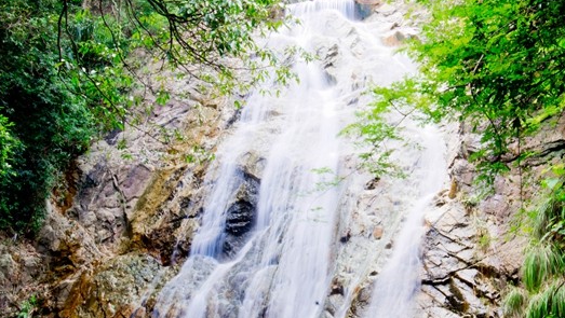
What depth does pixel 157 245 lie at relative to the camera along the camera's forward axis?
12394 mm

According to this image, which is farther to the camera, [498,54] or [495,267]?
[495,267]

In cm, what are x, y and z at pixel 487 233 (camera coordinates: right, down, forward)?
(310, 112, 667)

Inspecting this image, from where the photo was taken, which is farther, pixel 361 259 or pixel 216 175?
pixel 216 175

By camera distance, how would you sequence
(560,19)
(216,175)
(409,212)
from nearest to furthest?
1. (560,19)
2. (409,212)
3. (216,175)

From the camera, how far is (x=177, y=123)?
50.2 feet

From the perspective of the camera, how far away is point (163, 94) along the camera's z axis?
6328mm

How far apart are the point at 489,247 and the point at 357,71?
404 inches

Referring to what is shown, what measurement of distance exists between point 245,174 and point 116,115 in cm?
708

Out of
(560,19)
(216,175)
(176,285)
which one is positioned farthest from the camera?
(216,175)

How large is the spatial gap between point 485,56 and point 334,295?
230 inches

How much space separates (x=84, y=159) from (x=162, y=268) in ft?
15.5

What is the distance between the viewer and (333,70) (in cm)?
1635

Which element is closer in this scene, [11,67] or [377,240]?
[377,240]

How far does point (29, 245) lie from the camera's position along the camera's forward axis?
12462 millimetres

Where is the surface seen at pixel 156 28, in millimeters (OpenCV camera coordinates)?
(-3118, -3323, 12187)

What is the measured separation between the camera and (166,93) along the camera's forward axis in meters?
6.35

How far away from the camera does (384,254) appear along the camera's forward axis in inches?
319

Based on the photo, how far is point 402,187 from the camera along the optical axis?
9962mm

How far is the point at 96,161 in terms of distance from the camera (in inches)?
568

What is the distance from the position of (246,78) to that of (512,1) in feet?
41.5

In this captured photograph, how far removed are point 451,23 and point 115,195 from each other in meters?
10.6

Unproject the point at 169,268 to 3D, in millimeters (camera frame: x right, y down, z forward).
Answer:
(-2687, 2683, 11831)
